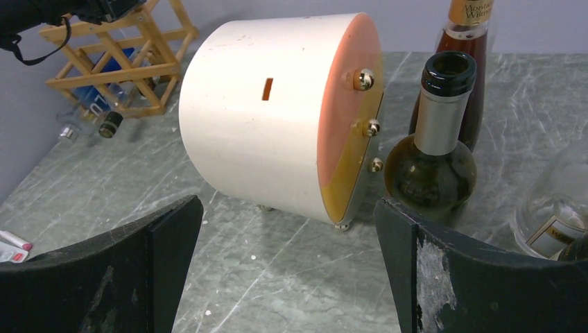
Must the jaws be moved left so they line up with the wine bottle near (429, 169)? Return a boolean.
false
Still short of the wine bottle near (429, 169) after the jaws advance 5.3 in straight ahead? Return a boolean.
false
